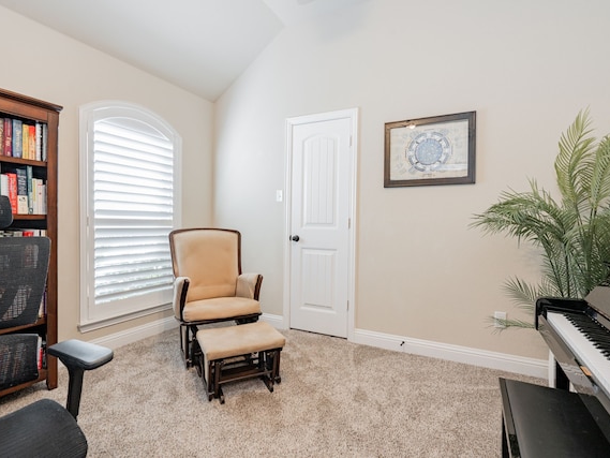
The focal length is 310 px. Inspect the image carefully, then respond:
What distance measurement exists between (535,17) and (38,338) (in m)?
3.36

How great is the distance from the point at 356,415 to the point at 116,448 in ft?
3.96

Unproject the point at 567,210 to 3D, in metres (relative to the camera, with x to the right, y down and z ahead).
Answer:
(1.59, -0.11, 1.82)

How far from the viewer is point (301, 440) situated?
1542 mm

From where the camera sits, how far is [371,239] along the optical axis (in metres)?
2.75

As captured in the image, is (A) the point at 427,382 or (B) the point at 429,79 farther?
(B) the point at 429,79

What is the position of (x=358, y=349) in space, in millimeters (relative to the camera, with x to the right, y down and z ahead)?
(464, 1034, 2656)

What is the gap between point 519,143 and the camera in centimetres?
219

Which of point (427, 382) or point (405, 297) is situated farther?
point (405, 297)

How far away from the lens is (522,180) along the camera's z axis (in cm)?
219

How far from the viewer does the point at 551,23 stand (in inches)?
81.8

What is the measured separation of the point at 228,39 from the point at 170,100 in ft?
2.73

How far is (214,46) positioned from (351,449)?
3323mm

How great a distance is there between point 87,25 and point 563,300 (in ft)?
11.4

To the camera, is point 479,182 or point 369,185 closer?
point 479,182

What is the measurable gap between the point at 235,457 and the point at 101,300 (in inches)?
73.4

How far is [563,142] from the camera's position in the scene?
197 centimetres

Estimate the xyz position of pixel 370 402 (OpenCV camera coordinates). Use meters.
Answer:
(0.40, 1.05, 1.86)

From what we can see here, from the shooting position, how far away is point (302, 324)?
3118 mm

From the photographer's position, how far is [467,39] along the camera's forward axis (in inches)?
91.9

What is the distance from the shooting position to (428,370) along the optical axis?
2.26 m
